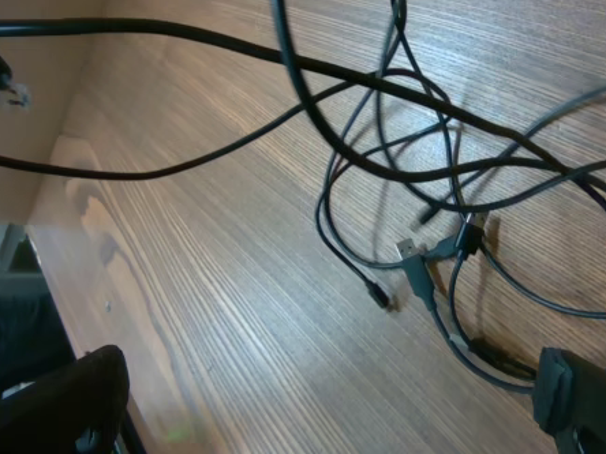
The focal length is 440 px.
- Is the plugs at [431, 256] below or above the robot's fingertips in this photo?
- Above
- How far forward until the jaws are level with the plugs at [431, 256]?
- 185 mm
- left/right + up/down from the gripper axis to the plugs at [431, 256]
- Right: 61 mm, down: 82 mm
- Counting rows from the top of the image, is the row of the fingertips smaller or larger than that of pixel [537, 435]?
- Smaller
